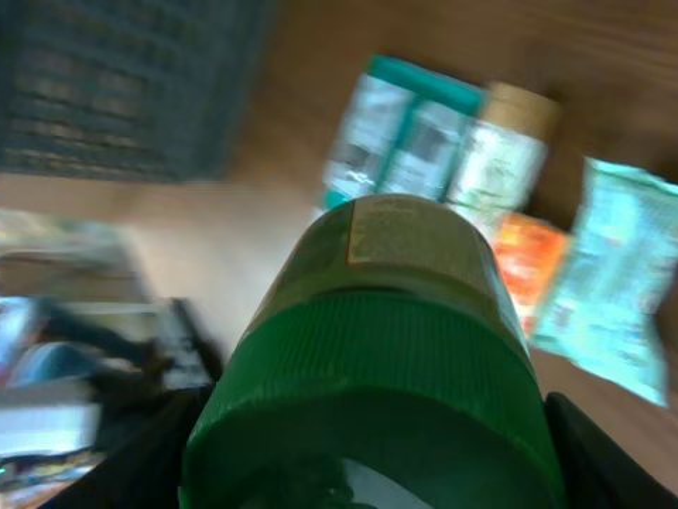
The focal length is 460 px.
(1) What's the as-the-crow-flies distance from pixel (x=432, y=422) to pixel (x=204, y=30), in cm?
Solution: 60.8
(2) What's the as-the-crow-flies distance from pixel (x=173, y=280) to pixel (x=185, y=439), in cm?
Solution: 69.3
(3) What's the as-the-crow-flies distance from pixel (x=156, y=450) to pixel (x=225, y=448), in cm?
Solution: 1.0
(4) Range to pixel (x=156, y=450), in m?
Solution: 0.072
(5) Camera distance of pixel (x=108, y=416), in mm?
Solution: 490
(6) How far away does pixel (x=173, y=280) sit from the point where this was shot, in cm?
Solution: 73.4
